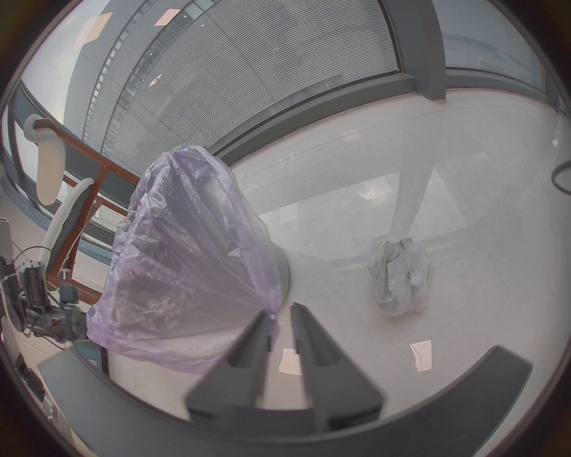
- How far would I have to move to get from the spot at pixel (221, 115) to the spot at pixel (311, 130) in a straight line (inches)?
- 14 inches
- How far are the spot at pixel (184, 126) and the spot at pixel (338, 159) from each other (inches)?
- 24 inches
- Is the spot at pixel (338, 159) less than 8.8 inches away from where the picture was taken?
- Nope
